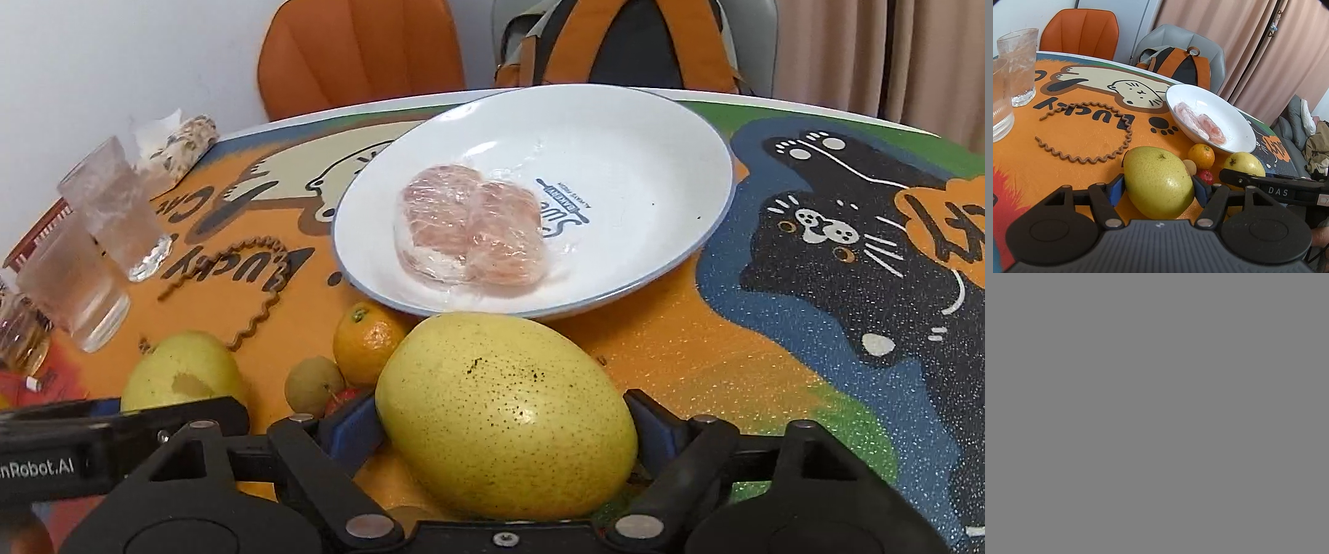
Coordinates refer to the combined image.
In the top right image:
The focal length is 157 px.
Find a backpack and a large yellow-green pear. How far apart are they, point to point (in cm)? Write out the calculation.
Backpack: at (1180, 63), depth ≈ 65.2 cm
Large yellow-green pear: at (1158, 181), depth ≈ 11.5 cm
Offset in the image plane ≈ 39.4 cm
Depth offset = 65.2 − 11.5 = 53.7 cm
Total distance = √(offset in the image plane² + depth offset²) = √(39.4² + 53.7²) = 66.6 cm
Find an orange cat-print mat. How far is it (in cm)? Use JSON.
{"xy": [1077, 178], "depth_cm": 15.7}
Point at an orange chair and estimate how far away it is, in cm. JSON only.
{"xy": [1081, 31], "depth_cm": 68.8}
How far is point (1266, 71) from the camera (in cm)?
124.7
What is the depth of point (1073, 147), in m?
0.183
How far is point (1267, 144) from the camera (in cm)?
38.2
